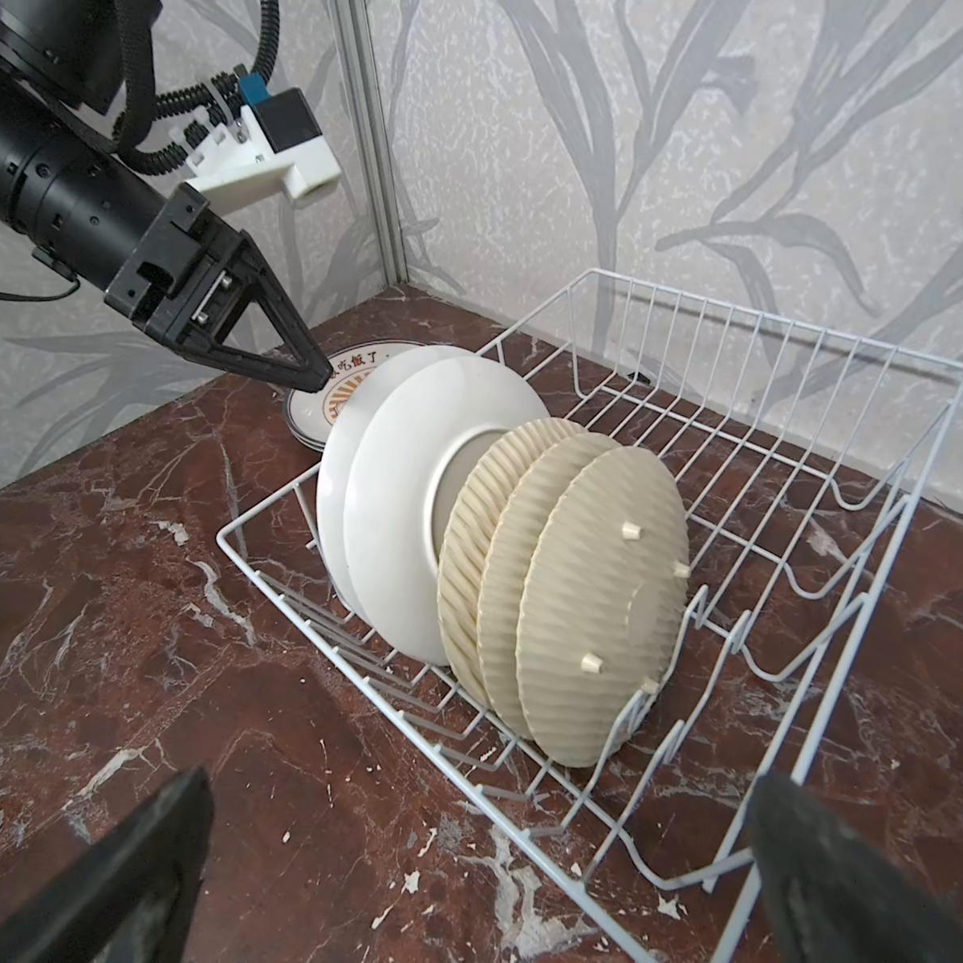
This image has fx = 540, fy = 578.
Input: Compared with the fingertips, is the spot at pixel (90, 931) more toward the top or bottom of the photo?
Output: Bottom.
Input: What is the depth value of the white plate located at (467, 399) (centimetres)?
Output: 35.2 centimeters.
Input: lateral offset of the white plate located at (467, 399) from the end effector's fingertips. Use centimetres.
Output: Left by 0.7 centimeters.
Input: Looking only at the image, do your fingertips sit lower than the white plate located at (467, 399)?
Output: Yes.
